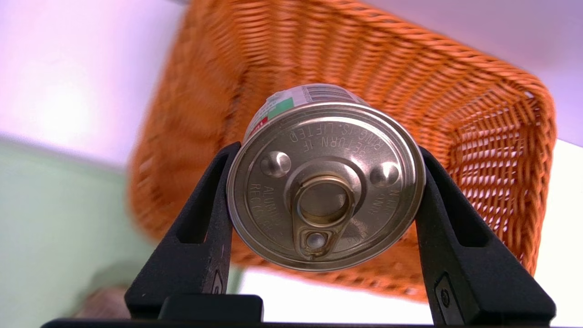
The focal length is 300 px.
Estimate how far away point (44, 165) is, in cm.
23.9
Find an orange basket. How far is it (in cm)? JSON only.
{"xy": [258, 47], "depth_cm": 25.4}
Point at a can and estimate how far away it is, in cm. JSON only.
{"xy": [326, 179], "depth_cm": 9.4}
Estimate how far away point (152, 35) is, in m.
0.27
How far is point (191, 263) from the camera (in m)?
0.07
